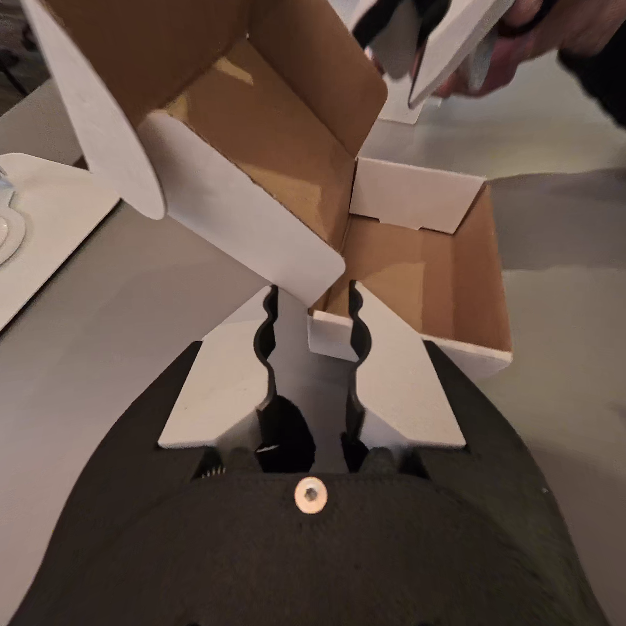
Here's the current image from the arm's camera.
the white mailer box at [469, 357] depth from viewpoint: 13.5 cm
farther of pixel [46, 430] and pixel [74, 220]: Pixel [74, 220]
the white mailer box at [469, 357] to pixel [122, 231] straight line: 29.9 cm
pixel [410, 7] depth estimate: 17.4 cm
pixel [66, 468] or pixel [122, 231] in front: Pixel [66, 468]
pixel [397, 231] or pixel [225, 148] nearer camera: Pixel [225, 148]
line length pixel [397, 231] to pixel [74, 220]: 30.2 cm
direct distance pixel [46, 430]–pixel [66, 468]: 3.0 cm
